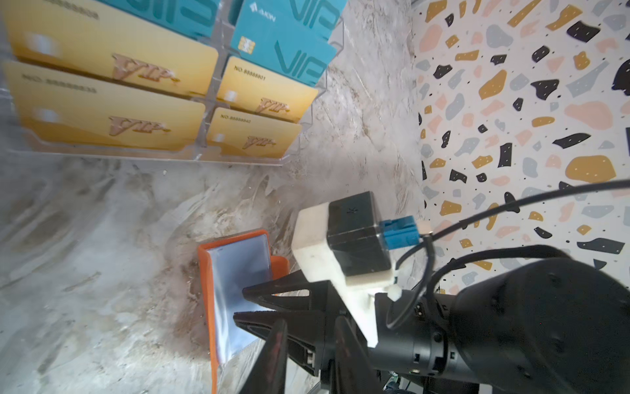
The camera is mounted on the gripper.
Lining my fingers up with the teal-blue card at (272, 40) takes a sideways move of 2.5 cm to the left.
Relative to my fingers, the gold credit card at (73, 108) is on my left.
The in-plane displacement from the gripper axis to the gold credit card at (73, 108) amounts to 12.9 cm to the left and 7.9 cm up.
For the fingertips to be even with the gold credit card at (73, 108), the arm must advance 7.1 cm.
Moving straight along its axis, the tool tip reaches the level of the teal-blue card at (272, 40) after 13.2 cm.
